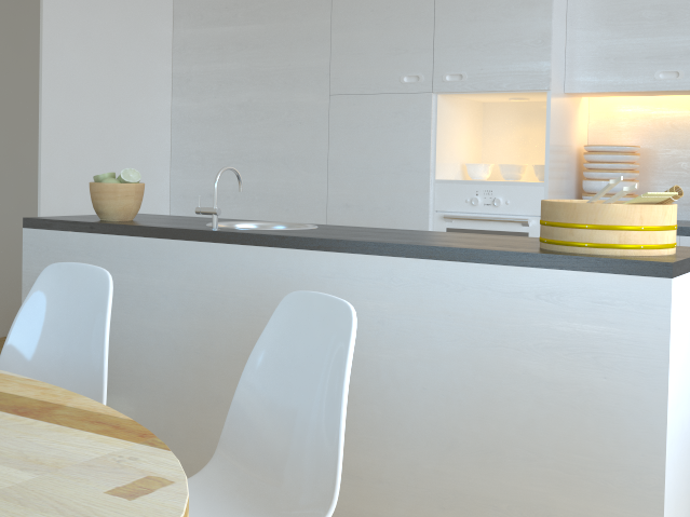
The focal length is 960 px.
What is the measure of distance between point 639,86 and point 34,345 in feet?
9.86

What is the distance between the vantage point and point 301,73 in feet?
16.6

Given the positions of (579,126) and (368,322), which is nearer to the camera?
(368,322)

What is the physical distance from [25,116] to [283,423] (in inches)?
193

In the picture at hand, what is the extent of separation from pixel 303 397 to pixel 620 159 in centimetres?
300

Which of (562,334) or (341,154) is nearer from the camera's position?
(562,334)

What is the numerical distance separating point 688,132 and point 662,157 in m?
0.17

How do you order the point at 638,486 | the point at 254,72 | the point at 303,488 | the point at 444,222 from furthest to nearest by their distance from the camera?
the point at 254,72
the point at 444,222
the point at 638,486
the point at 303,488

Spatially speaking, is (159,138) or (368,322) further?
(159,138)

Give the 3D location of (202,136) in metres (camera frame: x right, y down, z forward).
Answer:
(-0.82, -0.70, 5.46)

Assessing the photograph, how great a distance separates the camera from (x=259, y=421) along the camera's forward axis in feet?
6.87

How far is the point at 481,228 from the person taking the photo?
462 centimetres

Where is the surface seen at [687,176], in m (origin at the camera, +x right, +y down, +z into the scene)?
(1.66, -0.40, 4.64)

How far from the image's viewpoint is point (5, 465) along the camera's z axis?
1.39m

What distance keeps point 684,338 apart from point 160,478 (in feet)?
5.44

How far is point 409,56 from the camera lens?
15.5 feet

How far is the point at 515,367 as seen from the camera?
8.62 ft

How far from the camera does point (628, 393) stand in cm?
247

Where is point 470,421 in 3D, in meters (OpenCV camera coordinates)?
(0.35, 0.45, 2.71)

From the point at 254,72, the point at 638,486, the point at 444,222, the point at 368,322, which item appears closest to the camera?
the point at 638,486

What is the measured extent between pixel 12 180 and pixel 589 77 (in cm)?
383

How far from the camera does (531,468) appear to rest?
2623mm

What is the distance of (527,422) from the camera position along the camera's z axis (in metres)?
2.62
